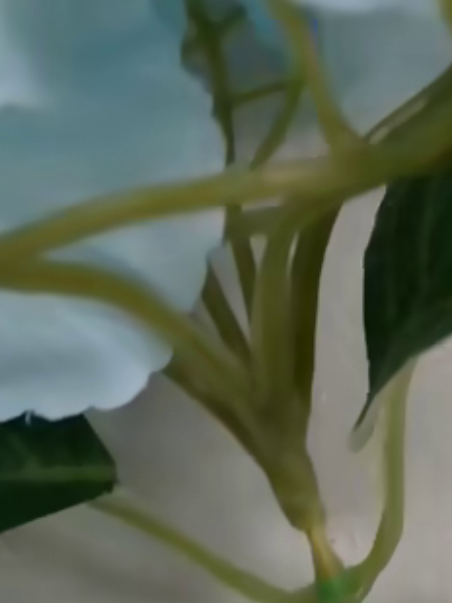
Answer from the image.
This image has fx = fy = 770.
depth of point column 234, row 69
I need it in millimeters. 97 millimeters
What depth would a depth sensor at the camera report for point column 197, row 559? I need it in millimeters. 101 millimeters
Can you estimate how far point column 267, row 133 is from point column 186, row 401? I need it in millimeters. 36 millimeters
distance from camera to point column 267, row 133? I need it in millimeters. 97 millimeters
